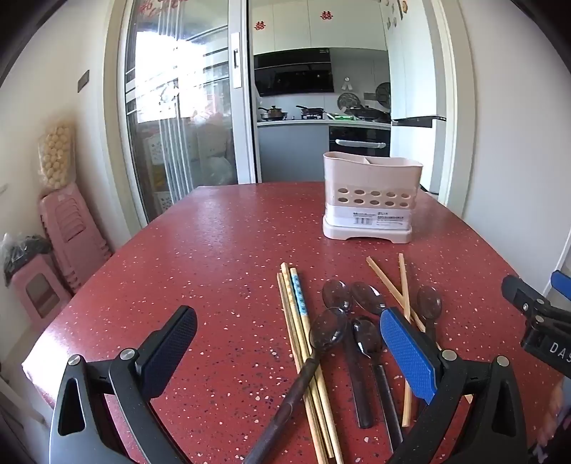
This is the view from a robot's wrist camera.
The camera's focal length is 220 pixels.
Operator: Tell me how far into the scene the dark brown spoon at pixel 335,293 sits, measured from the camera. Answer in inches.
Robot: 9.2 in
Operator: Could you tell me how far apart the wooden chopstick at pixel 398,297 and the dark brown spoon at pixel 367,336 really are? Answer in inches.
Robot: 2.7 in
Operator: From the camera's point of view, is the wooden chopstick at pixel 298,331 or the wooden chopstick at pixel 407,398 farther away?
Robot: the wooden chopstick at pixel 298,331
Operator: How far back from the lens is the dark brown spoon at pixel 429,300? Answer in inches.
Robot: 8.0 in
